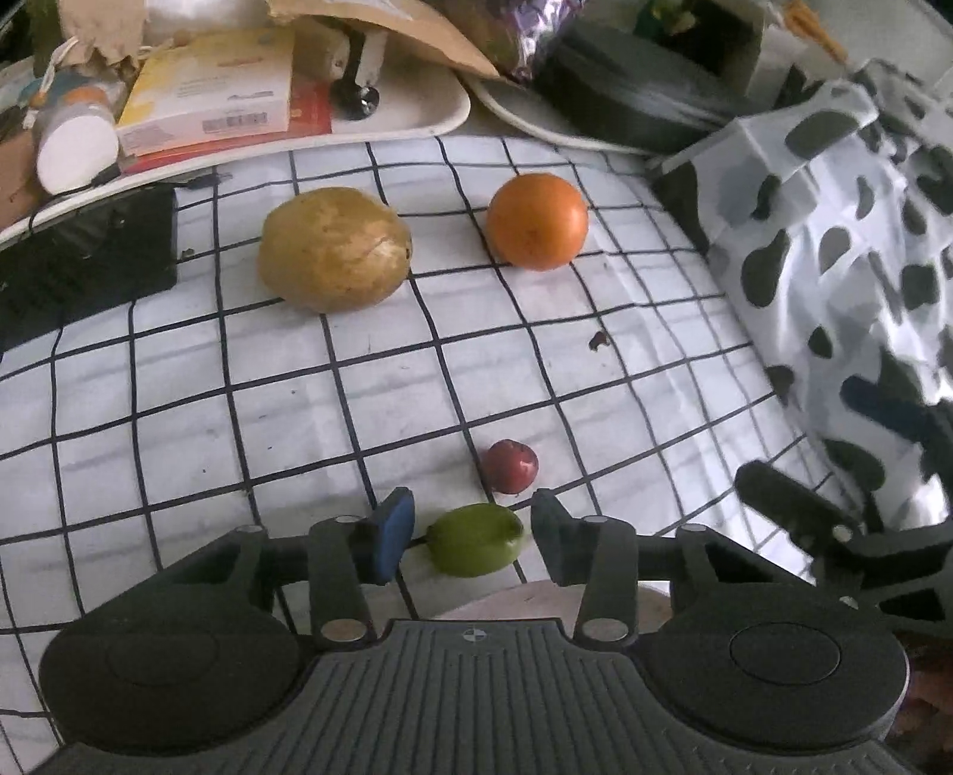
> Am I right that the small red fruit at pixel (510,467) is wider than 0.47 inches? Return JSON.
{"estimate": true}
> between the orange and the yellow-brown round fruit at pixel (335,248) which is further from camera
Return JSON.
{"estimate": "orange"}
> From the camera, how far is the small green fruit at pixel (475,540), in inches? Return JSON.
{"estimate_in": 6.0}
> Camera distance of the small red fruit at pixel (510,467), in inches? Return JSON.
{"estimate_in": 6.8}
